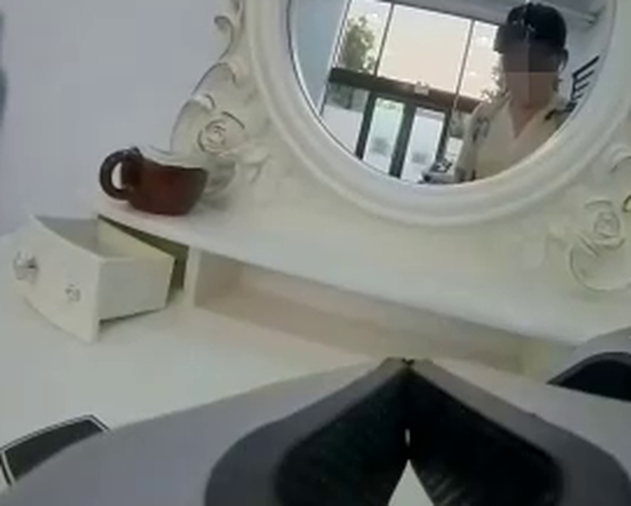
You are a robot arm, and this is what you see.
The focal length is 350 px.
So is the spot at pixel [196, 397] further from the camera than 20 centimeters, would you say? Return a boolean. True
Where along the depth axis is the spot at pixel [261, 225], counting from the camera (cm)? It's 47.4 centimeters away.
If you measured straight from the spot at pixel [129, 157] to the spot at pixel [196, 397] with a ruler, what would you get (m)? Roughly 0.245 meters in a straight line.
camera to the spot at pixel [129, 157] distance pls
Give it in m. About 0.356 meters.
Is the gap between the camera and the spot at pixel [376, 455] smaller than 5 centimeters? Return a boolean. False
